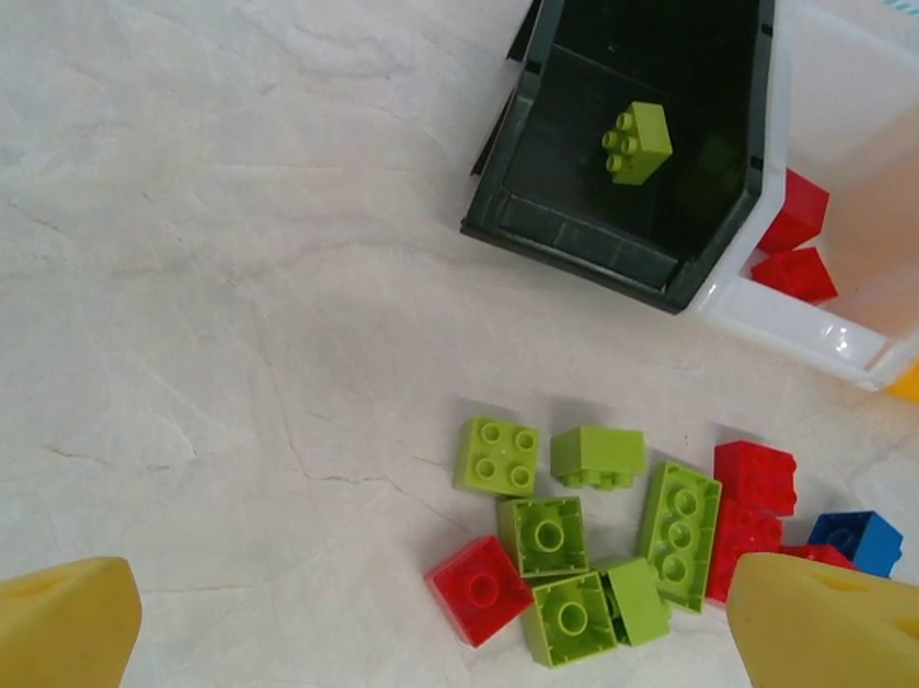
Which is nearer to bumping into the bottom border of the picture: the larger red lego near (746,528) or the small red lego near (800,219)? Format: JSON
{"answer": "the larger red lego"}
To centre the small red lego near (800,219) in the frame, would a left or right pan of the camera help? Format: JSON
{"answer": "right"}
